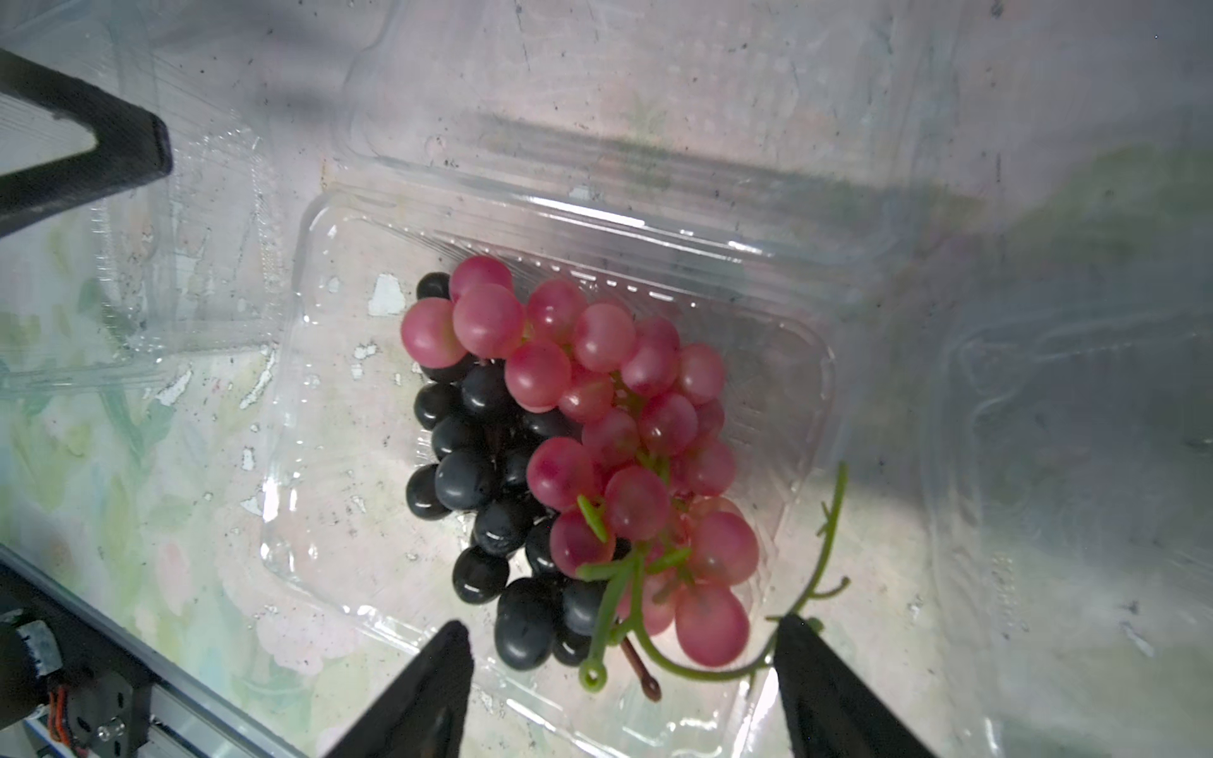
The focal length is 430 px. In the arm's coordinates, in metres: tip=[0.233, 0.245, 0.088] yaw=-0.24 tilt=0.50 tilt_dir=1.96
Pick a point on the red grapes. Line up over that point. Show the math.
Red grapes: at (590, 420)
Where the gripper would land: (629, 595)
Error right in the picture ≈ -0.015 m
Error up in the picture ≈ 0.041 m
Picture right, in the arm's axes = (cos(yaw), sin(yaw)) = (cos(-0.24), sin(-0.24)) = (0.971, -0.238)
Picture up, in the arm's axes = (-sin(yaw), cos(yaw)) = (0.238, 0.971)
Move = error right · picture right + error up · picture up = -0.015 · (0.971, -0.238) + 0.041 · (0.238, 0.971) = (-0.005, 0.043) m
Target = tip + move = (0.233, 0.245) + (-0.005, 0.043) = (0.228, 0.288) m
Length of the move = √((-0.005)² + 0.043²) = 0.043 m
Already lined up (within 0.02 m)? 0.043 ≥ 0.02, so no
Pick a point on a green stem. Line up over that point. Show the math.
Green stem: at (831, 518)
Where the gripper would land: (629, 595)
Error right in the picture ≈ 0.058 m
Error up in the picture ≈ 0.005 m
Picture right, in the arm's axes = (cos(yaw), sin(yaw)) = (cos(-0.24), sin(-0.24)) = (0.971, -0.238)
Picture up, in the arm's axes = (-sin(yaw), cos(yaw)) = (0.238, 0.971)
Move = error right · picture right + error up · picture up = 0.058 · (0.971, -0.238) + 0.005 · (0.238, 0.971) = (0.058, -0.009) m
Target = tip + move = (0.233, 0.245) + (0.058, -0.009) = (0.291, 0.236) m
Length of the move = √(0.058² + (-0.009)²) = 0.059 m
Already lined up (within 0.02 m)? 0.059 ≥ 0.02, so no
